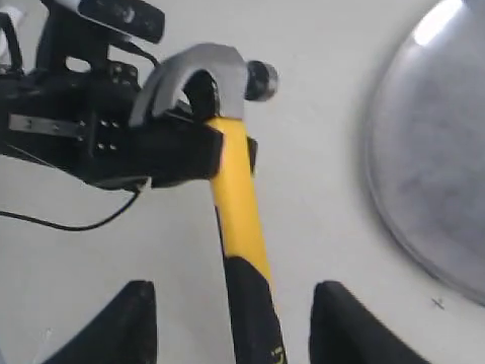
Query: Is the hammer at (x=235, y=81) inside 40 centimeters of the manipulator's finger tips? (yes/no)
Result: Yes
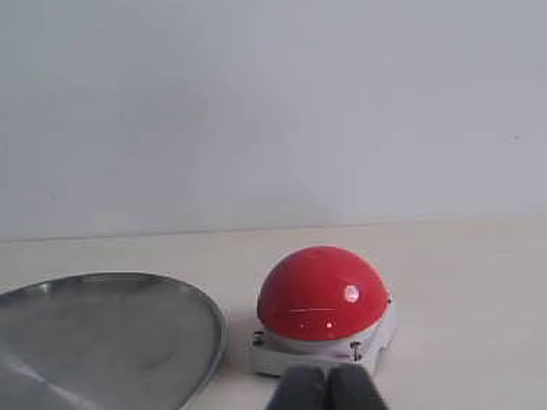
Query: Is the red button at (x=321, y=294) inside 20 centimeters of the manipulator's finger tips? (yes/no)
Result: No
